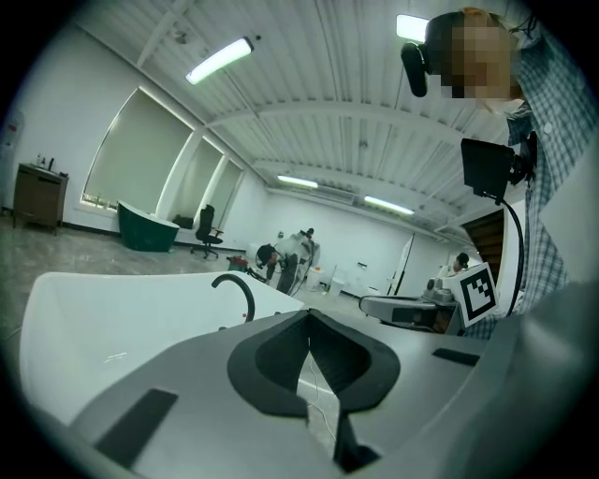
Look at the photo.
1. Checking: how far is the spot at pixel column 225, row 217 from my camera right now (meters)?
approx. 3.94 meters
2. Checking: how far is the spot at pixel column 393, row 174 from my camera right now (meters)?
approx. 2.40 meters
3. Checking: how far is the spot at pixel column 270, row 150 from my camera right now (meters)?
approx. 3.12 meters
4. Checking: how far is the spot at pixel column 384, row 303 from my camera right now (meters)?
approx. 0.16 meters
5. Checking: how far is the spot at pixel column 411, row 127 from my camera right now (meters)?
approx. 1.14 meters
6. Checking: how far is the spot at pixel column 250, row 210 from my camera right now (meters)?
approx. 4.72 meters
